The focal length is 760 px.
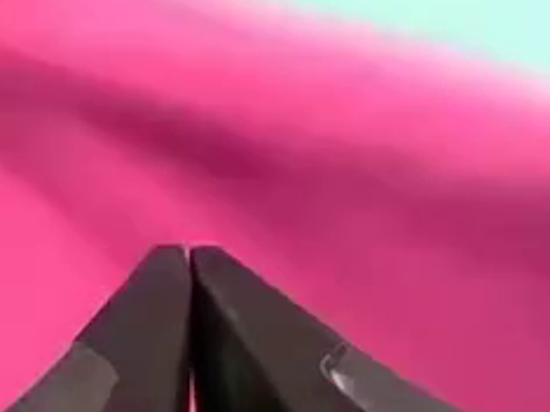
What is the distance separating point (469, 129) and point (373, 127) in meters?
0.023

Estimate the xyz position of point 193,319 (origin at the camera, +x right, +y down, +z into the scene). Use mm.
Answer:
(-10, 13, 90)

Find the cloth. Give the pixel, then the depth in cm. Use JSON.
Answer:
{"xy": [462, 263], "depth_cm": 19.1}

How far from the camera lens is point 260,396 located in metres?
0.073

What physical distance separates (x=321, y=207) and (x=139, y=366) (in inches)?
5.00

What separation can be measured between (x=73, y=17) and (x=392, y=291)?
109 millimetres

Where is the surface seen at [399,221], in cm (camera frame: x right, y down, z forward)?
(2.8, 0.3, 19.3)

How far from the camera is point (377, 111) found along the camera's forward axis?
199 mm

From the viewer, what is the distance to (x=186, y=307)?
86 millimetres

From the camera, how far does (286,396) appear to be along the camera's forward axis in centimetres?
6.8

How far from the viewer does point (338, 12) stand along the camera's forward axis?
0.713ft

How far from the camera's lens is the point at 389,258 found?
19.1cm

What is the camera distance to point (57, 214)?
0.191 m

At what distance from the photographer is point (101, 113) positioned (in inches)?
7.63

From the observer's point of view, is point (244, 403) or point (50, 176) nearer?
point (244, 403)

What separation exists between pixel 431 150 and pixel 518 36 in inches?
1.80
